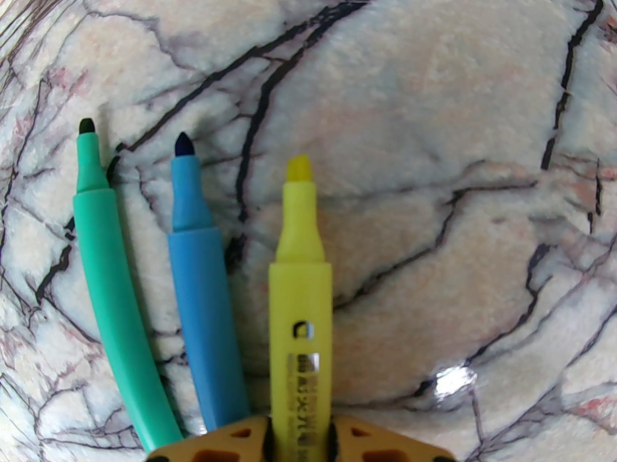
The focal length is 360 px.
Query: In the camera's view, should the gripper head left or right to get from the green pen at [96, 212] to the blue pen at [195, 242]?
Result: right
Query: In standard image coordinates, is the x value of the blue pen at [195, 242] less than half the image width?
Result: yes
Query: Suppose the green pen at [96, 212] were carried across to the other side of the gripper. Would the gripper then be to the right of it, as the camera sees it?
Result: no
